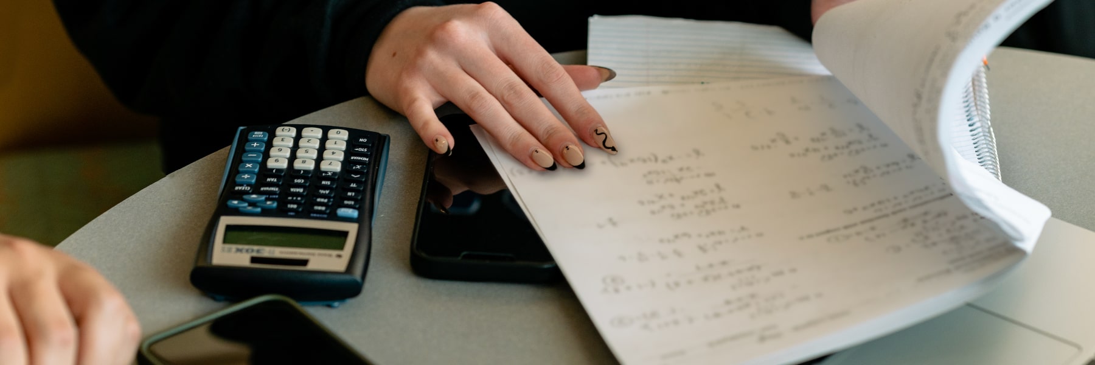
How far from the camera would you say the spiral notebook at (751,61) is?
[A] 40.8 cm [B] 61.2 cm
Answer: B
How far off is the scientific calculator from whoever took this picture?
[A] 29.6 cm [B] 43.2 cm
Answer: B
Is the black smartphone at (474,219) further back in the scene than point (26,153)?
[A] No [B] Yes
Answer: A
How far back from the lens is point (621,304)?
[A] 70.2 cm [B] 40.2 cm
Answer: B
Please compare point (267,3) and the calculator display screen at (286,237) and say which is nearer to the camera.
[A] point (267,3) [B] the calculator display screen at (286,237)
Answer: B
